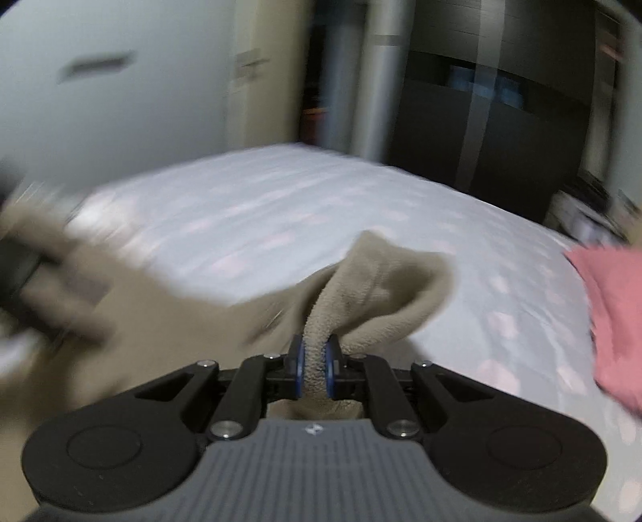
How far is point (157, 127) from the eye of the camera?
5.093 feet

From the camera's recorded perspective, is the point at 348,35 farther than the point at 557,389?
Yes

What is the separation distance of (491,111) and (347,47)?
2.094 m

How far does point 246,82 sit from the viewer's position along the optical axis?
1.808m

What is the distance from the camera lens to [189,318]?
1.095 ft

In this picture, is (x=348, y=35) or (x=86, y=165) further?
(x=348, y=35)

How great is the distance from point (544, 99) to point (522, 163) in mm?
509

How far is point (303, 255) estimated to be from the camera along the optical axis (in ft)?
1.865

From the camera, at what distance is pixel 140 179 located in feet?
2.901

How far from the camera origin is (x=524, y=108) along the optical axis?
1.437 meters

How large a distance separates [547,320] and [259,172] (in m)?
0.964

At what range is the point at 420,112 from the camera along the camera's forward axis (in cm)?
189.4

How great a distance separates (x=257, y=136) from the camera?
221.2 centimetres

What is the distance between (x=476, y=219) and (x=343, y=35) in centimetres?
315.5

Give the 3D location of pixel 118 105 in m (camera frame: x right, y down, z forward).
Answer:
(-1.180, -0.972, 1.260)

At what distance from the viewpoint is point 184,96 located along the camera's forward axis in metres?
1.590

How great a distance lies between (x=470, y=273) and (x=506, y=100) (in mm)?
1739

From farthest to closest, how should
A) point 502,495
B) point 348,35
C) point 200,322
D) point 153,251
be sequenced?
1. point 348,35
2. point 153,251
3. point 200,322
4. point 502,495

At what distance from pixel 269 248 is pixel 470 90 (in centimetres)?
195.8

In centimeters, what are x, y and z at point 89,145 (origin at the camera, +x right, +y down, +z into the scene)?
(-132.3, -72.0, 123.5)

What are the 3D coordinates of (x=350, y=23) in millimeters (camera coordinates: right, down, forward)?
(360, -2863, 2594)

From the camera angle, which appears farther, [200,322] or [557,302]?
[557,302]

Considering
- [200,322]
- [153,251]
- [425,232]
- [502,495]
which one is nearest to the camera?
[502,495]
